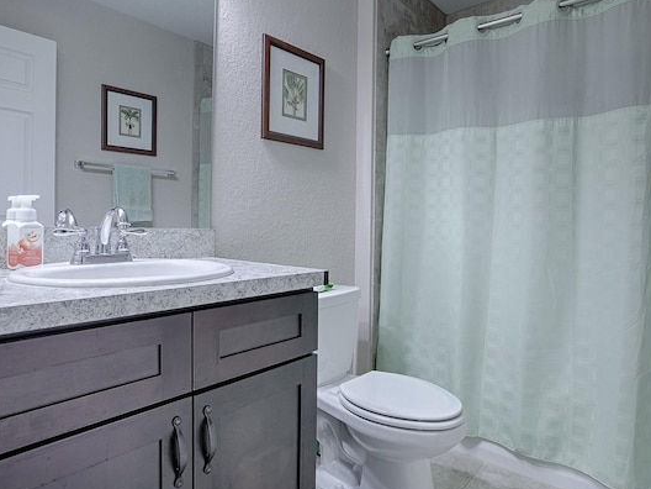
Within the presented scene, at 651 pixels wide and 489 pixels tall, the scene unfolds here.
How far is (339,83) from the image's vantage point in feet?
6.69

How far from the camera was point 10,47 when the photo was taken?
112cm

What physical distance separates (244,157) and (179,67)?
37 cm

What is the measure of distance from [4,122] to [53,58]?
219 millimetres

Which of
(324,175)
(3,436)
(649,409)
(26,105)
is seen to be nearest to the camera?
(3,436)

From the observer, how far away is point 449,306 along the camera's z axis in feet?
6.49

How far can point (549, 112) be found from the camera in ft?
5.46

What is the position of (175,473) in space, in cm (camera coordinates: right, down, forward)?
(-29, 44, 86)

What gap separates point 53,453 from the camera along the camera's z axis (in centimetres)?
72

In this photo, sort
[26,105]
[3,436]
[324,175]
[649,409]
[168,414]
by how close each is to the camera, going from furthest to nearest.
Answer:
[324,175], [649,409], [26,105], [168,414], [3,436]

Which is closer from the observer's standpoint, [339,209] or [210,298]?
[210,298]

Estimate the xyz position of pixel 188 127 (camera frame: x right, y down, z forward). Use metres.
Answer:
(-0.46, -0.40, 1.48)

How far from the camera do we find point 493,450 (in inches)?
74.6

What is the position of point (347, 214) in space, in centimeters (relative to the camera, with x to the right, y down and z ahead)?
(11, -15, 213)

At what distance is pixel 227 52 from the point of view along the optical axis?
1553 mm

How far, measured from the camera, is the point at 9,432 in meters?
0.67

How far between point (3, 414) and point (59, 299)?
6.8 inches

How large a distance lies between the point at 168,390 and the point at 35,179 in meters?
0.72

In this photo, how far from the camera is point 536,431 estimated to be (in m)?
1.74

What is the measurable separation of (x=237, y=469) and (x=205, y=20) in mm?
1380

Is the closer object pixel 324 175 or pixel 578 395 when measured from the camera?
pixel 578 395

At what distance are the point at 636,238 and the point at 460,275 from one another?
0.69 metres

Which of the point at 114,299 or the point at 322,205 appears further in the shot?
the point at 322,205
